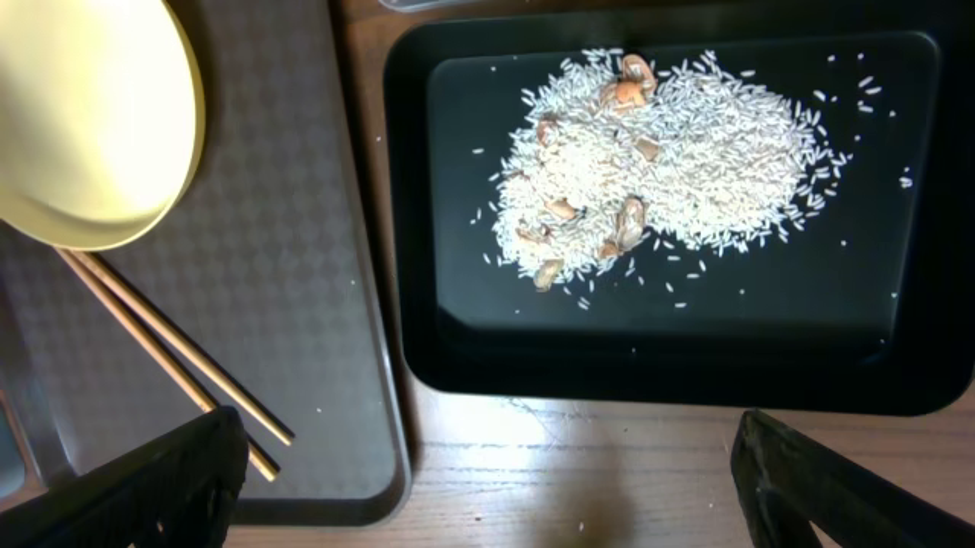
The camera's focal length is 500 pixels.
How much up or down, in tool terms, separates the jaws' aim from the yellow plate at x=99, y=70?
up by 5.9 centimetres
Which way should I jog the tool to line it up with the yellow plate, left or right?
left
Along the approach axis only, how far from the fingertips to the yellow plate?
24.6 centimetres
